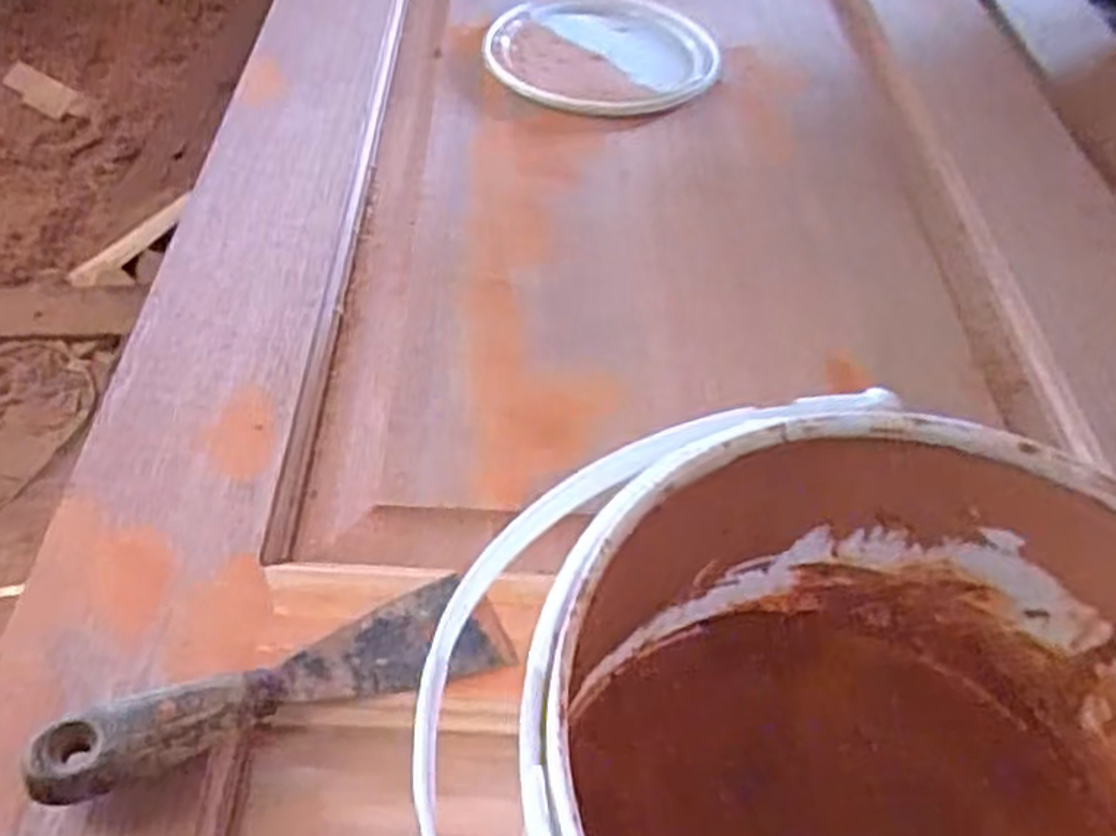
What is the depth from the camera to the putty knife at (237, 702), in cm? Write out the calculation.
Opposite edges: (20, 769), (495, 616)
Real size across the view ≈ 19.7 cm
Size in the image = √((495 - 20)² + (769 - 616)²) = 499 px
Focal length ≈ 980 px
Distance = focal length × real size / size in the image = 980 × 19.7 / 499 = 38.7 cm
